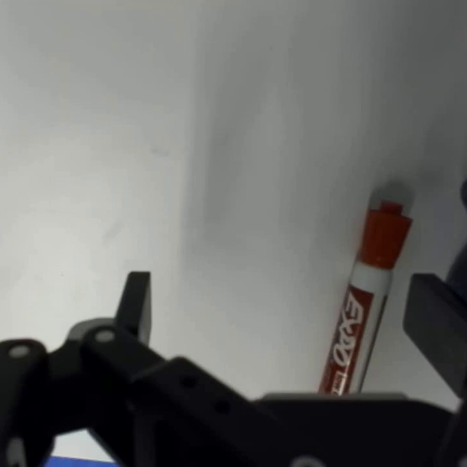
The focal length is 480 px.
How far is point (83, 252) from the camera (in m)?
0.225
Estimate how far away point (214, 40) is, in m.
0.202
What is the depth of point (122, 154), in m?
0.214
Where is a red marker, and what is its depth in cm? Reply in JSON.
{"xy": [384, 231], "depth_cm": 20.9}
